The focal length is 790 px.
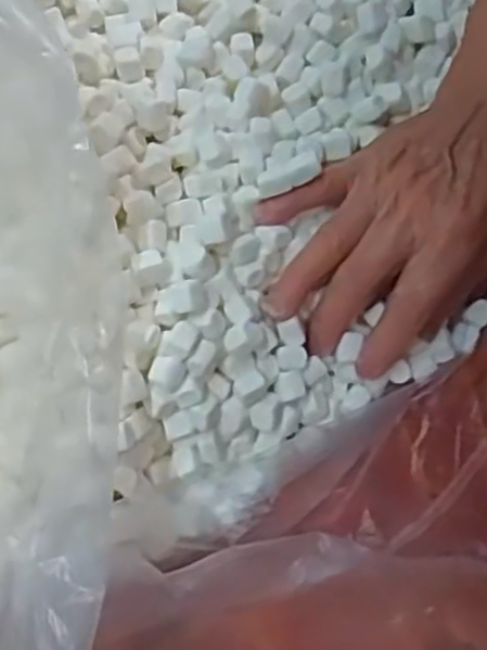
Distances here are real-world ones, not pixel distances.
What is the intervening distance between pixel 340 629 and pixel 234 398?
109 mm

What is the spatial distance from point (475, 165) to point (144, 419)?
0.574 feet

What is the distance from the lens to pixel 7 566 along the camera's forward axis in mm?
304

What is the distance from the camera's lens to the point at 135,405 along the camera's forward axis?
322 mm

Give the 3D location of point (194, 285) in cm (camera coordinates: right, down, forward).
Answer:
(-2.0, -1.6, 32.0)

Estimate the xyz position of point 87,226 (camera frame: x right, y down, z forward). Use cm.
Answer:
(-6.8, -4.3, 33.6)

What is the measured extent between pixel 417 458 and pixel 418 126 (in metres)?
0.15

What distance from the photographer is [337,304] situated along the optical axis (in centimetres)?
33.9

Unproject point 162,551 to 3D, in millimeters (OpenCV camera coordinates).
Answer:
(-35, 95, 339)

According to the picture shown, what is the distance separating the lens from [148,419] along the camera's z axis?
325 mm

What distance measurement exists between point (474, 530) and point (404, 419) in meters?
0.06

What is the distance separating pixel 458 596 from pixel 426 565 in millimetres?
23

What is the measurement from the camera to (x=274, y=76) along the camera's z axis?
0.37 meters

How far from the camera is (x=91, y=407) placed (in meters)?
0.32

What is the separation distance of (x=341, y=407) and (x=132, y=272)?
0.378 feet

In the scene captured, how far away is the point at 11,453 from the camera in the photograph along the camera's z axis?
32.6cm

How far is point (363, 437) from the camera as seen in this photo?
36.1 cm

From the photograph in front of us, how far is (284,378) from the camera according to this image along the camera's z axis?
1.133 feet
